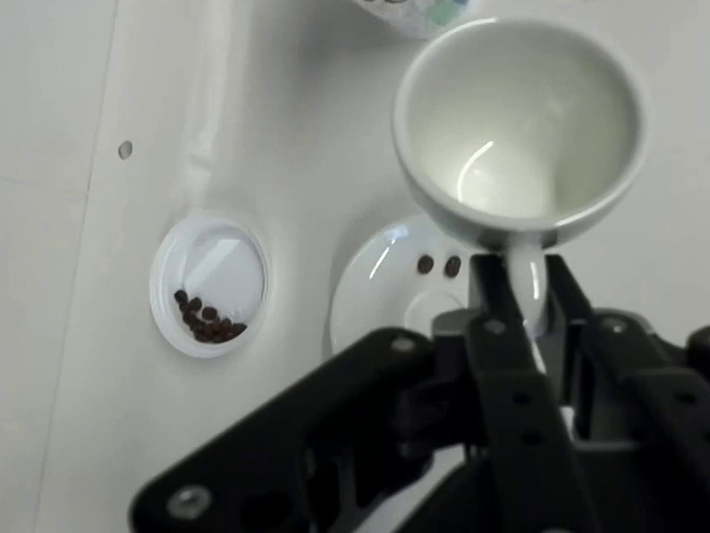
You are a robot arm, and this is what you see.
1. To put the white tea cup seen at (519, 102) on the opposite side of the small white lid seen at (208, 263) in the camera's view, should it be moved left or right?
left
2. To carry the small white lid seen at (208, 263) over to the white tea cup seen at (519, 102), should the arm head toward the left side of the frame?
no
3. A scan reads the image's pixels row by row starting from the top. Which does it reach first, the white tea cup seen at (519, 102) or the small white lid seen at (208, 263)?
the white tea cup
